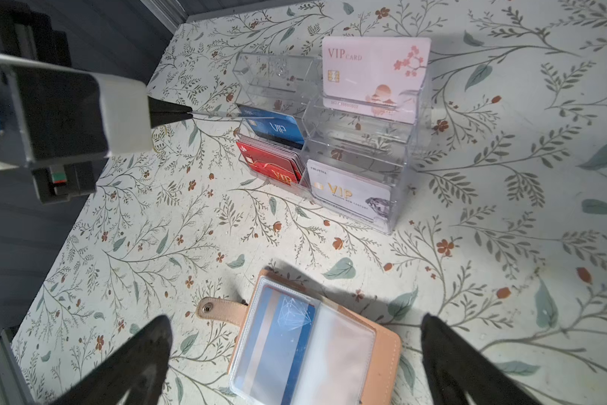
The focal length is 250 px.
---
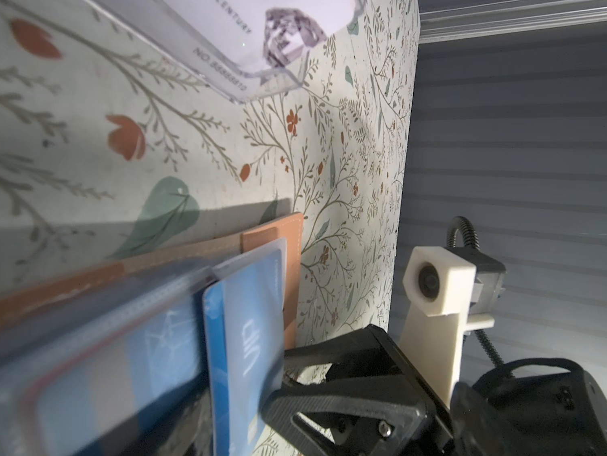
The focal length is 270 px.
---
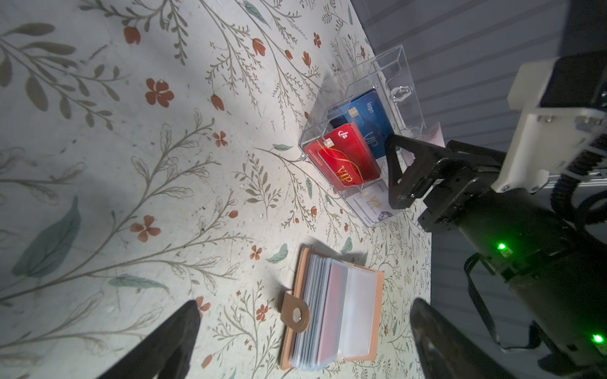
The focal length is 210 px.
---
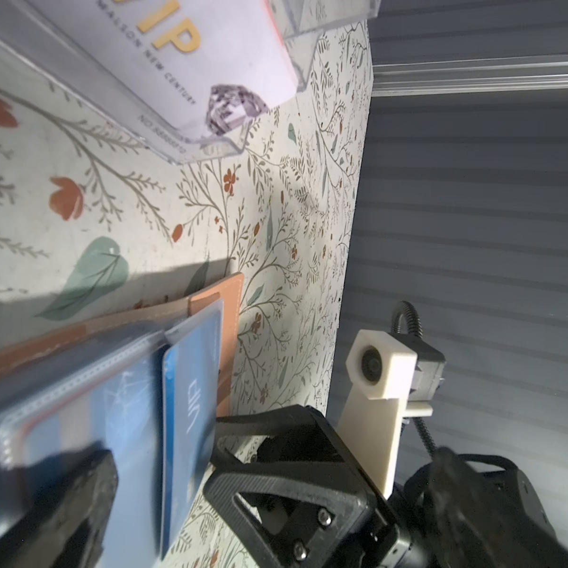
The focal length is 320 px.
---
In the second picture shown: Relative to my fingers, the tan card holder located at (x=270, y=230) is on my left.
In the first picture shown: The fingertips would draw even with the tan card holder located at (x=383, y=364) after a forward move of 5.2 cm.
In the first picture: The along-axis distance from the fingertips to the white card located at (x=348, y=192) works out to 15.1 cm.
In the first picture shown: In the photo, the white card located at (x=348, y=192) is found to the right of the gripper.
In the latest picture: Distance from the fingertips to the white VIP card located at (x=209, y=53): 11.3 cm.
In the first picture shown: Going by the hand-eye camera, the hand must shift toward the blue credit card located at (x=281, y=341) down.
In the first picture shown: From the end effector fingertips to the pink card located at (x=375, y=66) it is 18.2 cm.
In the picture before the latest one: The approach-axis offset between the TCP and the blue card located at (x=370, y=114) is 16.9 cm.
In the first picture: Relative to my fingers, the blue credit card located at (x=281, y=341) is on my left.
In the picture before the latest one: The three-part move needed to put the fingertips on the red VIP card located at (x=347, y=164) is 5.3 cm right, 0.5 cm up and 16.2 cm forward.
